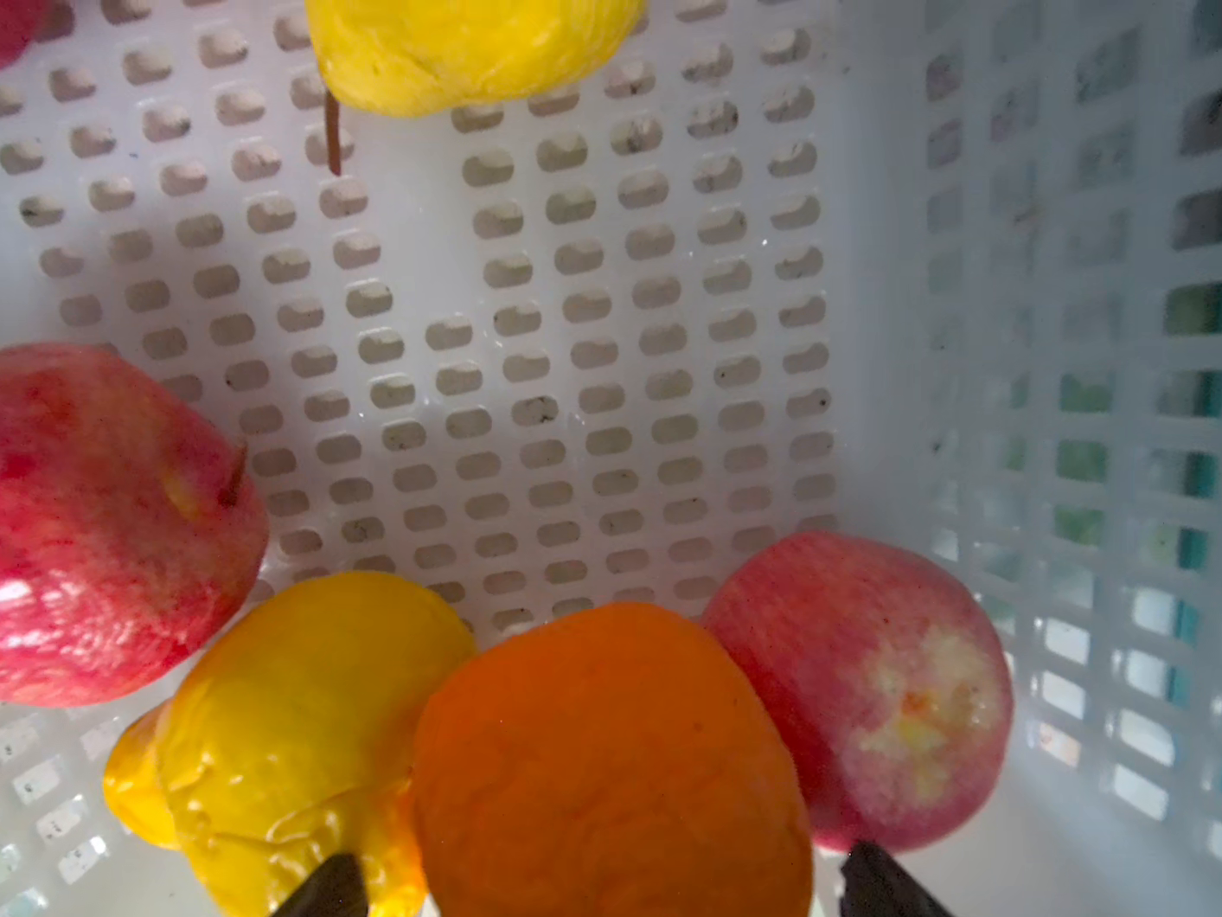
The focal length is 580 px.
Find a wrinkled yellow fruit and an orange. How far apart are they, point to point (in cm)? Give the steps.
Wrinkled yellow fruit: at (411, 59), depth ≈ 9.1 cm
Orange: at (612, 827), depth ≈ 7.3 cm
Difference in the image plane ≈ 10.8 cm
Depth difference = 9.1 - 7.3 = 1.8 cm
Straight-line distance = √(difference in the image plane² + depth difference²) = √(10.8² + 1.8²) = 10.9 cm
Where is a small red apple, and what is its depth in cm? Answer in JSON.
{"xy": [41, 528], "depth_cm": 8.6}
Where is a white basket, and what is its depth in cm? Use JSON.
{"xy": [757, 290], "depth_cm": 13.0}
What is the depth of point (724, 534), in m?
0.145
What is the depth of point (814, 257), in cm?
12.9
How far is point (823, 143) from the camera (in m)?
0.122
